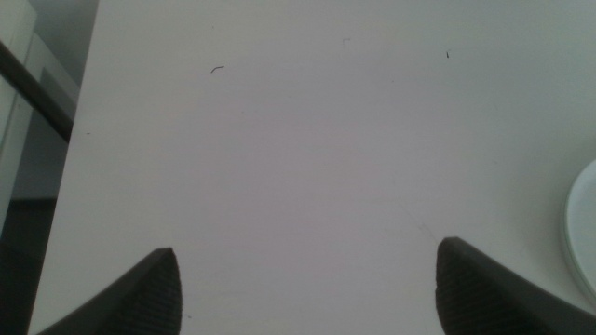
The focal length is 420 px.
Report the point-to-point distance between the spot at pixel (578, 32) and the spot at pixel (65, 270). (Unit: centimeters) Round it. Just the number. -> 61
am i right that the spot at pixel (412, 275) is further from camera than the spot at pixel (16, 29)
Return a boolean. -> false
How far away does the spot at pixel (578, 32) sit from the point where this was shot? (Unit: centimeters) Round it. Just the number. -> 50
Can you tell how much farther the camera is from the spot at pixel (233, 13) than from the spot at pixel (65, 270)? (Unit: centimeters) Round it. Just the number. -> 14
